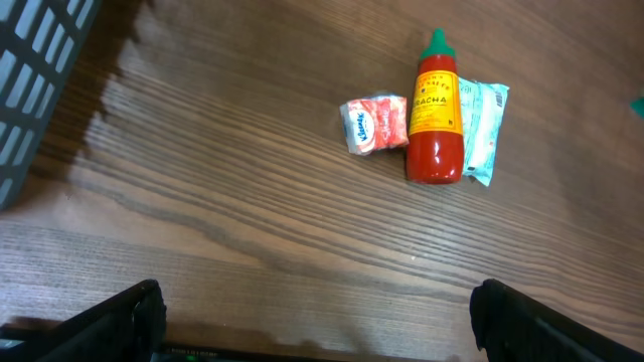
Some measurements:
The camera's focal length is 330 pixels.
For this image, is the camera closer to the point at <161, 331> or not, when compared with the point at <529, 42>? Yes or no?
yes
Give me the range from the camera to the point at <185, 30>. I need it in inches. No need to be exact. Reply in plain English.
Approximately 12 inches.
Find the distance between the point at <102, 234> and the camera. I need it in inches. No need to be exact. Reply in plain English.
That's 11 inches.
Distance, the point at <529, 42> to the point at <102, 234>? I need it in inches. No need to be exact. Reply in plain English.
Roughly 22 inches in a straight line.
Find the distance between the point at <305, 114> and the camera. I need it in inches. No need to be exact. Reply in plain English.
Roughly 14 inches.
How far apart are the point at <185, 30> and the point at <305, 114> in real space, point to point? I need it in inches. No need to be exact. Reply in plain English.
5 inches
